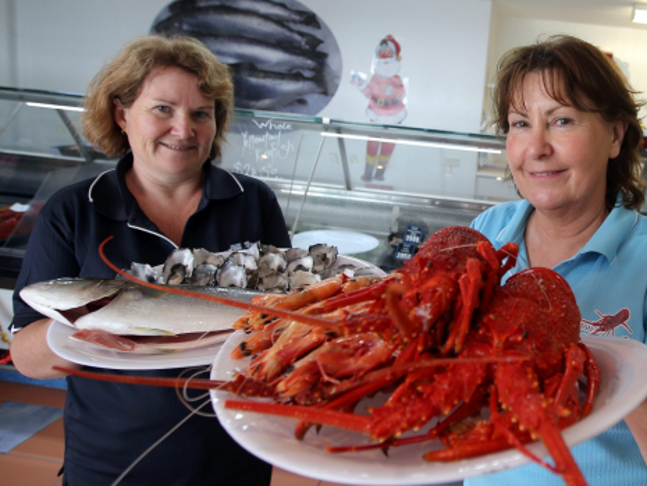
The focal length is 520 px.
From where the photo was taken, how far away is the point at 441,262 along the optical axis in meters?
0.91

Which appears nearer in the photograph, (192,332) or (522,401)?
(522,401)

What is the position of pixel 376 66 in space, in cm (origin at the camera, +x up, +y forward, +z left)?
(225, 656, -68)

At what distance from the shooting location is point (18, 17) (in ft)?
23.4

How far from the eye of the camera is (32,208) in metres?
3.26

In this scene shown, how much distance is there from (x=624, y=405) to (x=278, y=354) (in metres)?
0.54

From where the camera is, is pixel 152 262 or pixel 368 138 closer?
pixel 152 262

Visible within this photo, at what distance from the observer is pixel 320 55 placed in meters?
6.62

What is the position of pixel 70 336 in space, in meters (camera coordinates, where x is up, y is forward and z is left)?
(-0.21, 1.24, 0.58)

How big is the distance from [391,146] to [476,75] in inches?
152

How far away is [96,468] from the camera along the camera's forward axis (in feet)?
5.41

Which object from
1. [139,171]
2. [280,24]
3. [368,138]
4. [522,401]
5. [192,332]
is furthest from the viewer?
[280,24]

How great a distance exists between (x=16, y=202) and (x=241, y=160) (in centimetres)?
144

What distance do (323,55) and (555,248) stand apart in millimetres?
5752

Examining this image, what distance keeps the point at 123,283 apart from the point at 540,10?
7330mm

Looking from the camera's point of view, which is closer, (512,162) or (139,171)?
(512,162)

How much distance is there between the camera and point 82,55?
709 cm

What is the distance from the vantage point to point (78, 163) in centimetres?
361

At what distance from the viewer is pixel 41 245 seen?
163 centimetres

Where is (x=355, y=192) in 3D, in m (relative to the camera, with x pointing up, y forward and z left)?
(0.31, 3.24, -0.20)

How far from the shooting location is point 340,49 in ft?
21.6

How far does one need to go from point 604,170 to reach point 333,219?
194 cm

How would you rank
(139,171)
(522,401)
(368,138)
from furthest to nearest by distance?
(368,138), (139,171), (522,401)
